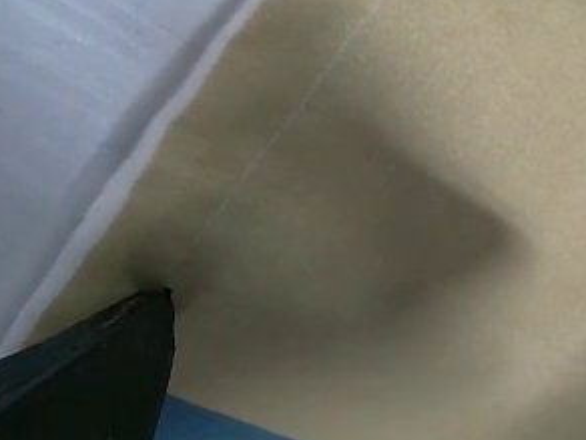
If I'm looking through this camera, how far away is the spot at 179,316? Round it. 16 centimetres
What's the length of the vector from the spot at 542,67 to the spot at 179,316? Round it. 9 centimetres
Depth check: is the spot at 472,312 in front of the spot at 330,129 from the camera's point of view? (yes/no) No
